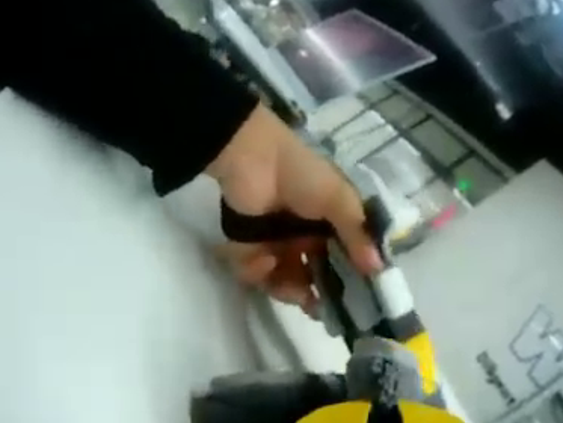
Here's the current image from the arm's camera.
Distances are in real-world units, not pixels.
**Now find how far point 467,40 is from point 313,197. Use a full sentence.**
Point 313,197 and point 467,40 sit about 0.514 m from each other.

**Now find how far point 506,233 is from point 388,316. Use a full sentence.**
Point 388,316 and point 506,233 sit about 2.790 m from each other.

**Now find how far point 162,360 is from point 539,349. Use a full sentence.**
Point 539,349 and point 162,360 sit about 2.749 m from each other.

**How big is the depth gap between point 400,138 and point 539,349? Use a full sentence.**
The additional distance from the camera to point 400,138, beyond point 539,349, is 2.518 m.

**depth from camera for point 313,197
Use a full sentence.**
From the lens, point 313,197 is about 0.215 m away.

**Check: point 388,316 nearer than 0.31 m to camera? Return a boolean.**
true

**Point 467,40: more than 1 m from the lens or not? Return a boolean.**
false

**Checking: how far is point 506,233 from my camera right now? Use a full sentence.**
Point 506,233 has a depth from the camera of 2.270 m.

